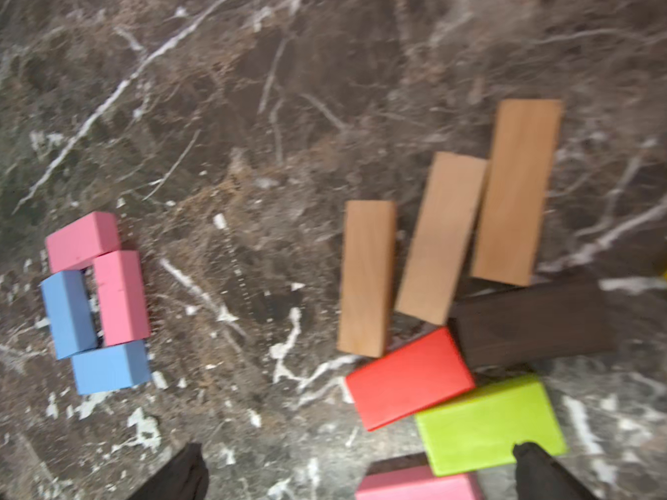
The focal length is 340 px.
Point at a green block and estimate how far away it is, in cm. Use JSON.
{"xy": [473, 430], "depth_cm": 15.7}
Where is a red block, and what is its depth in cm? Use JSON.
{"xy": [419, 376], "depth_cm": 16.5}
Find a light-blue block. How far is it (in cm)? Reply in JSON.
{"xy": [62, 287], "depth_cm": 25.6}
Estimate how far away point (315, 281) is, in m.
0.20
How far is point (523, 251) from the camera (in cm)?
14.7
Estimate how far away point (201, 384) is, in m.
0.23
